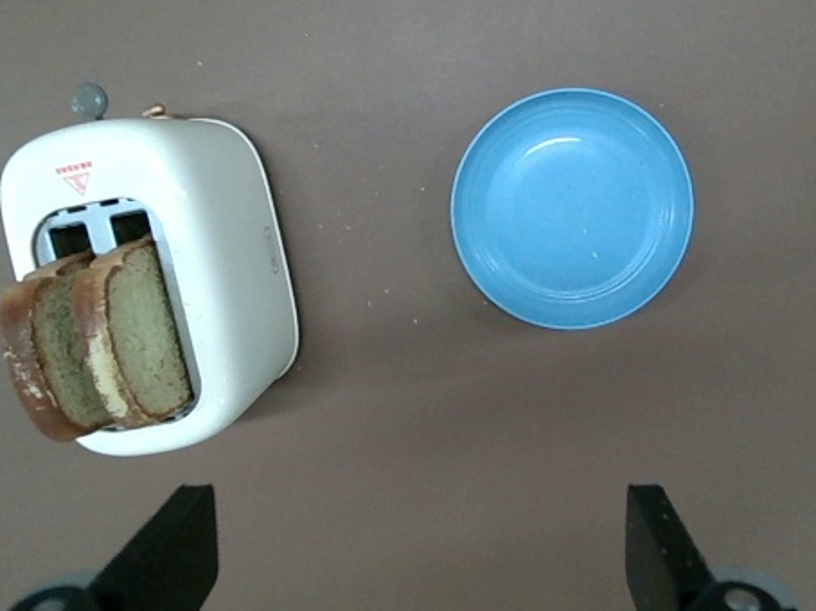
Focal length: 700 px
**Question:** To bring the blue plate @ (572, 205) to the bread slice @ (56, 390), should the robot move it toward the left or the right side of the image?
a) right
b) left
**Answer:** b) left

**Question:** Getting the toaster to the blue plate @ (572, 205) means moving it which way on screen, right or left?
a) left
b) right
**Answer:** b) right

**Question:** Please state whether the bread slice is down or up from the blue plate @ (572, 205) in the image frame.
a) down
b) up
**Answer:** a) down

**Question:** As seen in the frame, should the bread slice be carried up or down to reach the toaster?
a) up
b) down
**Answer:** a) up

